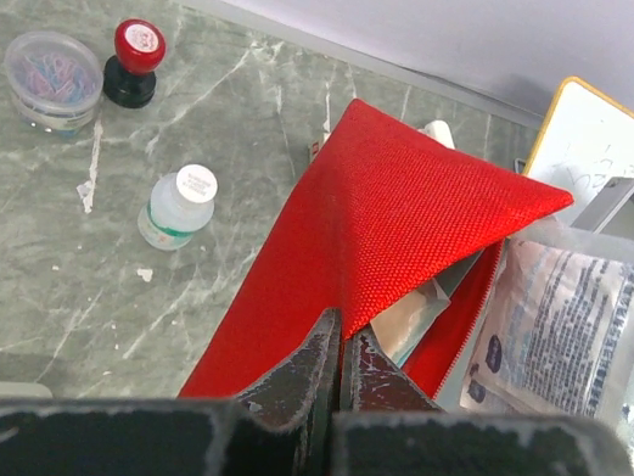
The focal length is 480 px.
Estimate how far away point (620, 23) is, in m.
0.564
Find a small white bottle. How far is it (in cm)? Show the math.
Position in the image: (180, 206)
Edge pixels: (156, 184), (199, 227)
Apparent size = sqrt((199 - 156)^2 + (227 - 184)^2) = 61 px
Real size ≈ 4.3 cm
Distance from the camera = focal length * real size / apparent size = 480 * 4.3 / 61 = 33.8 cm
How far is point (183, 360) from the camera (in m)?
0.396
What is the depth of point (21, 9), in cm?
38.3
